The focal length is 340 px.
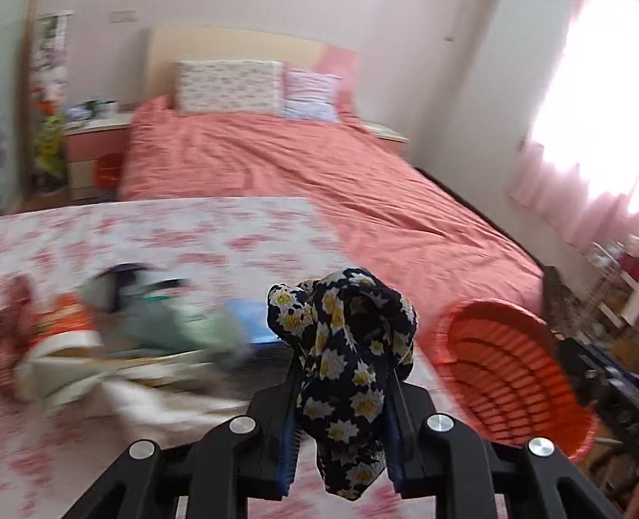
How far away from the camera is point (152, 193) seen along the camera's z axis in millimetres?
974

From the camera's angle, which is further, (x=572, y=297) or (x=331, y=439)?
(x=572, y=297)

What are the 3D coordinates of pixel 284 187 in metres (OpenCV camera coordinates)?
(-0.127, -0.260, 1.200)

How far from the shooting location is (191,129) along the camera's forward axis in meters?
1.508

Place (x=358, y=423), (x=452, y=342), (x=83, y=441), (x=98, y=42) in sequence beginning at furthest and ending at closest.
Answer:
(x=98, y=42)
(x=452, y=342)
(x=83, y=441)
(x=358, y=423)

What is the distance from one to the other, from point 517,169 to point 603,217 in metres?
0.831

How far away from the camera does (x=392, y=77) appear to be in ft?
8.237

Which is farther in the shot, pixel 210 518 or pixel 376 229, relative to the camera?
pixel 376 229

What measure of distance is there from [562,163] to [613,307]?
1.121m

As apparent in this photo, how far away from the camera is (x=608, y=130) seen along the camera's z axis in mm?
1553

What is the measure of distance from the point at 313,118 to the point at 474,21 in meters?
2.040

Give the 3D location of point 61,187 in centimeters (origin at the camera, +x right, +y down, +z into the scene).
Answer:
(-165.4, -48.4, 165.1)

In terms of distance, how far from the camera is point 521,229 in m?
2.376

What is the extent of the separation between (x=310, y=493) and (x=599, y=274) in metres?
2.526

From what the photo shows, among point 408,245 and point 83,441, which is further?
point 408,245

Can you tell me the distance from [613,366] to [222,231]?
42.0 centimetres

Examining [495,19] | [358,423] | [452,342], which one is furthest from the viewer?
[495,19]

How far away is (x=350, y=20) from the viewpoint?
2.050 m

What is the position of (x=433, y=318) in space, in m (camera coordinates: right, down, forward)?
(0.263, 0.135, 0.743)

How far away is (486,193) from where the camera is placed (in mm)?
2640

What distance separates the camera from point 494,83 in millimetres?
2378

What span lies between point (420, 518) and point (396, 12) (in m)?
2.958

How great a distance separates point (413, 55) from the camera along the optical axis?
95.91 inches
